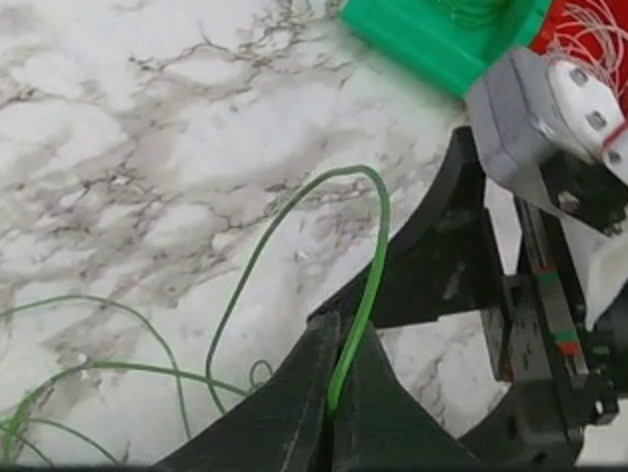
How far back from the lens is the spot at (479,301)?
34.7 cm.
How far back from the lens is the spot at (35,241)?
45.4 cm.
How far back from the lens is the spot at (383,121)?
55.6 cm.
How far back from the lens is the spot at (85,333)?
44.4 cm.
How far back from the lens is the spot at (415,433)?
8.8 cm.
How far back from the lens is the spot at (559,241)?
25.1 cm.
